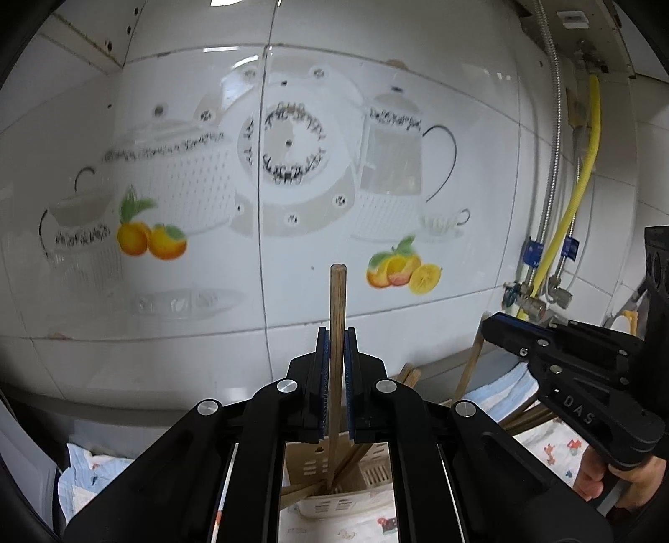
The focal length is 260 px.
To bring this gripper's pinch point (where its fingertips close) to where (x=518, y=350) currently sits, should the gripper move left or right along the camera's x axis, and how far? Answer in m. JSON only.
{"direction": "right", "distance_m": 0.112}

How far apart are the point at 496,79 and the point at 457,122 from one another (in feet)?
0.38

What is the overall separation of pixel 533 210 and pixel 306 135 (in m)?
0.37

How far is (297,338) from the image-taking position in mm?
251

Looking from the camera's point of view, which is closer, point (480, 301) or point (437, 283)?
point (437, 283)

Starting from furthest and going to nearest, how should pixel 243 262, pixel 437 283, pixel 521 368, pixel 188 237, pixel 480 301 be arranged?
pixel 521 368, pixel 480 301, pixel 437 283, pixel 243 262, pixel 188 237

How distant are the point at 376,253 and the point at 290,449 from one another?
0.678 feet

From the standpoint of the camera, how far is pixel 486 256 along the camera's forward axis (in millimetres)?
310

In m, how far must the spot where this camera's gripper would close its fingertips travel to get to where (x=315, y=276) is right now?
0.11

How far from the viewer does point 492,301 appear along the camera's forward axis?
358 mm

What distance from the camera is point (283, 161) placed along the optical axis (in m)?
0.18

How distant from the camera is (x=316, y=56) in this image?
155 mm

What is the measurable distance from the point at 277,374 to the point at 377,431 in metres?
0.22

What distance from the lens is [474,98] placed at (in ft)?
0.70

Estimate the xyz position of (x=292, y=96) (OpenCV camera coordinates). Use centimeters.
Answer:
(-3.5, -13.4, 16.4)

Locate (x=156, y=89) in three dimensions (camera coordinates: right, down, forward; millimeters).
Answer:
(-138, -138, 121)

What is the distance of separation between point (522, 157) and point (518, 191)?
5.2cm

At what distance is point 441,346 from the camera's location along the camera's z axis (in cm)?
34.6

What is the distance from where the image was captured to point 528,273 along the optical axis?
0.33 m

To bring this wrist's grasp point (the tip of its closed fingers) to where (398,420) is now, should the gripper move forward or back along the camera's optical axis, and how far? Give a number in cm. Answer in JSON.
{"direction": "back", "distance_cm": 6.6}

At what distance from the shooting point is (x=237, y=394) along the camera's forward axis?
252mm

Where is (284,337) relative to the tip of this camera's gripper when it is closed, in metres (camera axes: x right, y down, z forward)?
(-0.052, 0.031, 0.114)

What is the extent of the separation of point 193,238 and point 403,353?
10.97 inches

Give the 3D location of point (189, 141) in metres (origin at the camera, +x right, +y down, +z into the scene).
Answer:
(-0.110, -0.096, 0.151)

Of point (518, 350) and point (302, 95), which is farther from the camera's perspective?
point (302, 95)

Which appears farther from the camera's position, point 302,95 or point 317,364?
point 302,95

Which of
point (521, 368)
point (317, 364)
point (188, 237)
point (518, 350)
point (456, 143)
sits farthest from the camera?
point (521, 368)
